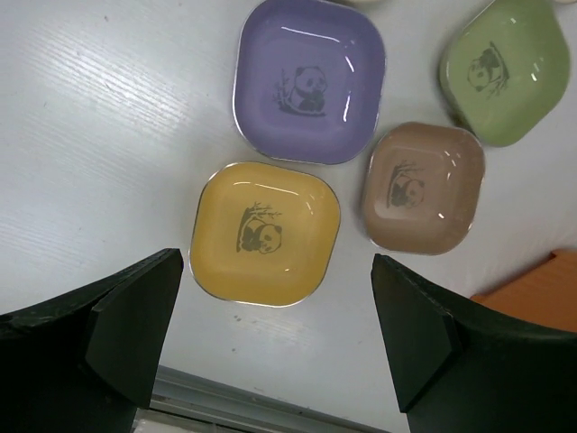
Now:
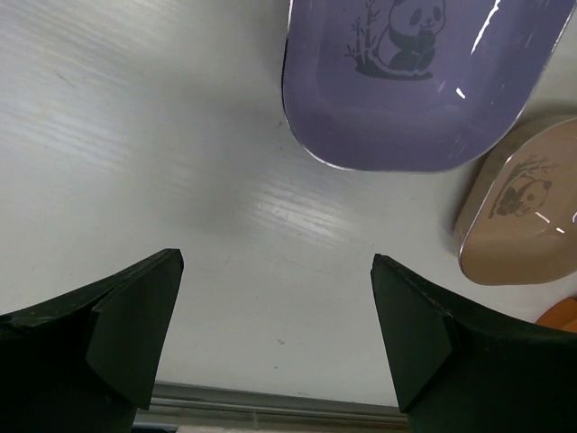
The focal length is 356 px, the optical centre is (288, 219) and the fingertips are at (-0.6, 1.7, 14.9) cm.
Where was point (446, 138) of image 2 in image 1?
[339, 144]
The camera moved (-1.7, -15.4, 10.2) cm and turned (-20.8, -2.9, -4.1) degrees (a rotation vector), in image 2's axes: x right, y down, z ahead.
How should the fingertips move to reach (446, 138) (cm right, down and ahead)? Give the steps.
In image 1: (339, 144)
Lens distortion: small
Corrected for the turn = (339, 144) rotated by (20.8, 2.9, 4.1) degrees = (379, -5)
Disparity in y = -5 - 138 = -143 px
Pixels from centre = -5 - 219 = -224 px
Depth = (focal length × move down - pixels from centre × move ahead) / disparity = (356 × (-15.4) - (-224) × 10.2) / (-143) = (-5482.4 - (-2284.8)) / (-143) = -3197.6 / (-143) = 22.4 cm
Right of the camera ≈ 10.1 cm
Down from the camera ≈ -5.2 cm
Offset = (right, down, depth) - fingertips = (10.1, -5.2, 22.4) - (-0.6, 1.7, 14.9) = (10.7, -6.9, 7.5) cm
If I closed now, would that point be between the fingertips? no
